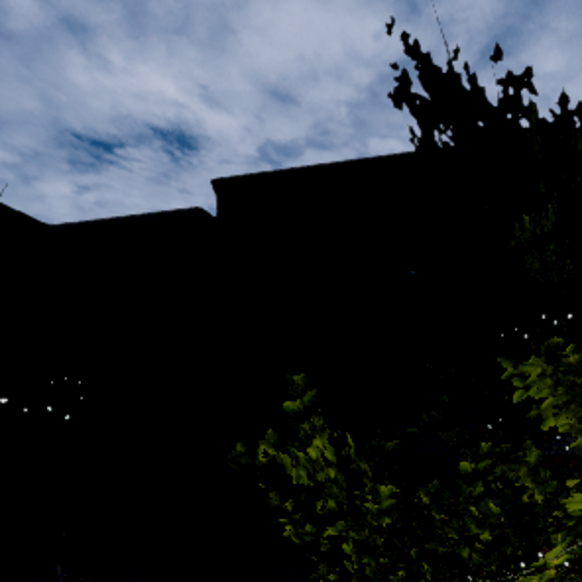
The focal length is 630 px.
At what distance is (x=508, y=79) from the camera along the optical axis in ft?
13.3

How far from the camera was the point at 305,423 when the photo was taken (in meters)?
3.69

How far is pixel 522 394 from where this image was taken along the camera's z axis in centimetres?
372

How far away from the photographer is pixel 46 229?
40.1ft

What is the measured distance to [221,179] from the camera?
437 inches

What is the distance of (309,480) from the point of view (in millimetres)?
3329
